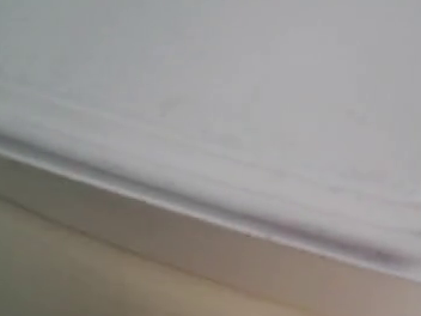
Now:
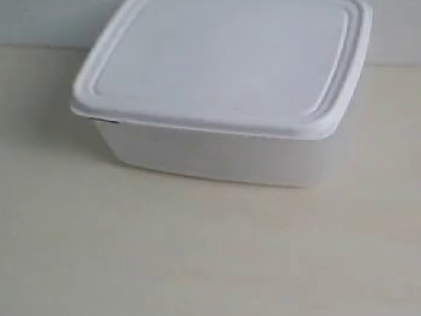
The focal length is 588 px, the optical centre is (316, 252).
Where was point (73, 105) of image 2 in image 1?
out of view
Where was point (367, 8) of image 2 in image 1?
out of view
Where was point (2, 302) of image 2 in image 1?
out of view
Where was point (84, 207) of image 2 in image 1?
out of view
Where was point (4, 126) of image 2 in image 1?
out of view
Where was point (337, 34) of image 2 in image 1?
out of view
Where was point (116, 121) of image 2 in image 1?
out of view
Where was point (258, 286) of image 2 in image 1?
out of view
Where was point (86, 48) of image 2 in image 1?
out of view
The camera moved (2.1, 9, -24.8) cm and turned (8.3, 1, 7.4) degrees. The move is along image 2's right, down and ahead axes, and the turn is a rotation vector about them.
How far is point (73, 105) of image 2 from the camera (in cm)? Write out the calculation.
Match in image 1: out of view, so can't triangulate
Depth by eye ≈ 40.3 cm
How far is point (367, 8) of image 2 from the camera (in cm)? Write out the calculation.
Match in image 1: out of view, so can't triangulate
Depth by eye ≈ 41.2 cm
